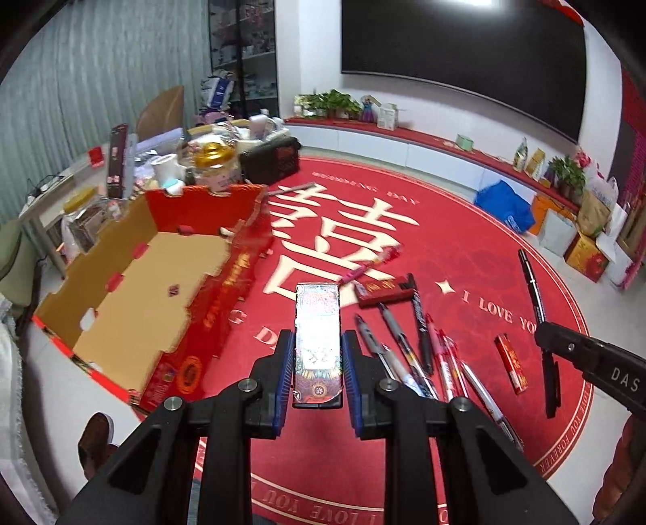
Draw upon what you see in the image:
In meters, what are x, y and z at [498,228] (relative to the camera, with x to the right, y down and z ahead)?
(0.377, -0.098, 0.408)

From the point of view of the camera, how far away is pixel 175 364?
0.155 metres

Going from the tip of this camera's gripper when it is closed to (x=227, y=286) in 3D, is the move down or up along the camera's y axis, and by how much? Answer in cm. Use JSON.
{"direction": "up", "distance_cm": 2.4}

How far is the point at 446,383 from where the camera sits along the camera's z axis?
19.9cm

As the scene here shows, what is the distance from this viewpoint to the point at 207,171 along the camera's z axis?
43.6 centimetres

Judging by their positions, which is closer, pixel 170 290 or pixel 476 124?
pixel 170 290

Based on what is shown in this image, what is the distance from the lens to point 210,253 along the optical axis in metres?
0.348

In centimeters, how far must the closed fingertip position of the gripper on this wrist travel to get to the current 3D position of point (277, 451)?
12.5

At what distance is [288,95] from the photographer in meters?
1.734

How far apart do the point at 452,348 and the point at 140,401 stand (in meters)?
0.279

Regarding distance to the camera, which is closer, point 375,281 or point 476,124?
point 375,281

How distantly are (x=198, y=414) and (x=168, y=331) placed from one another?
226 millimetres

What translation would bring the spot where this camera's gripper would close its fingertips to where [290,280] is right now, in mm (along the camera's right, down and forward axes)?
(-32, -29, 179)

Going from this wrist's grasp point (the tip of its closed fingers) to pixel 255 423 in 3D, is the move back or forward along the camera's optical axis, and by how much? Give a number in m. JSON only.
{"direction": "back", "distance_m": 0.065}

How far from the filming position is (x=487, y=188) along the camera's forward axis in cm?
114.9

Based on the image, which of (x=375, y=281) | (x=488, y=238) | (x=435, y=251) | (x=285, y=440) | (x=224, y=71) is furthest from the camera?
(x=224, y=71)

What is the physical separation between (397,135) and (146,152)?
4.989 ft

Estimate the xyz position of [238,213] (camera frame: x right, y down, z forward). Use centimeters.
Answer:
(-11.4, -9.0, 34.2)

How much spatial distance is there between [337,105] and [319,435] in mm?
2118

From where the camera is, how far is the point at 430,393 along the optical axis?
7.66 inches

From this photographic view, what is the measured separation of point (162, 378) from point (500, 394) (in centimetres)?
31.3

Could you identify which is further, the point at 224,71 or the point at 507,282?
the point at 224,71

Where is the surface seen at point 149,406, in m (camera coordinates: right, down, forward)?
(-0.114, 0.090, 0.123)

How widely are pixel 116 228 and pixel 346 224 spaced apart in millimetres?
378

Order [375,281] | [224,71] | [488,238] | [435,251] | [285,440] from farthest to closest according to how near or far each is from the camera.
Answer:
1. [224,71]
2. [488,238]
3. [435,251]
4. [375,281]
5. [285,440]

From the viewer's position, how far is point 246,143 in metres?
0.464

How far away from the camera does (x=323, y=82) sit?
1666 mm
